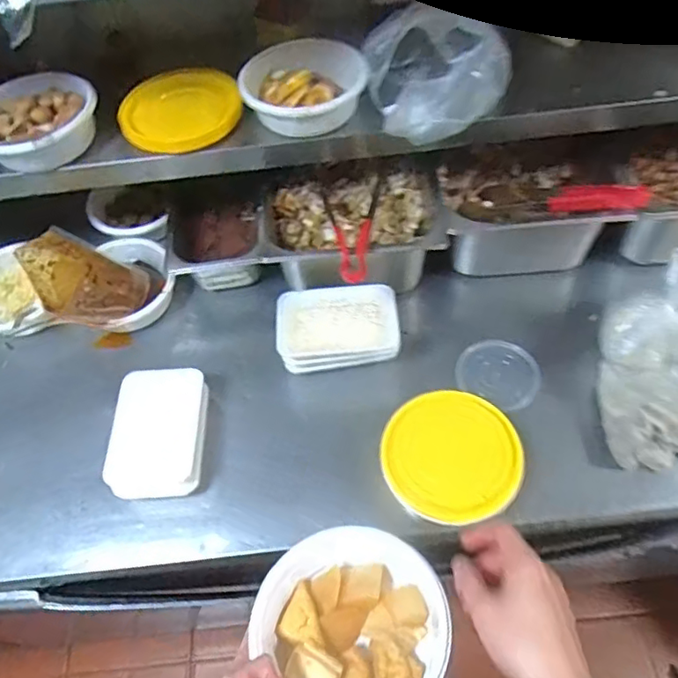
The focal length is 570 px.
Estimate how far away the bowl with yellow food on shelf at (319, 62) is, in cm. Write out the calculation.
Opposite edges: (236, 81), (368, 81)
Real size ≈ 18.8 cm
Apparent size = 368 - 236 = 132 px
Depth = focal length * real size / apparent size = 570 * 18.8 / 132 = 81.2 cm
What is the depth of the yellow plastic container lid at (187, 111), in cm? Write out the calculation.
Opposite edges: (117, 124), (241, 97)
Real size ≈ 18.5 cm
Apparent size = sqrt((241 - 117)^2 + (124 - 97)^2) = 127 px
Depth = focal length * real size / apparent size = 570 * 18.5 / 127 = 83.0 cm
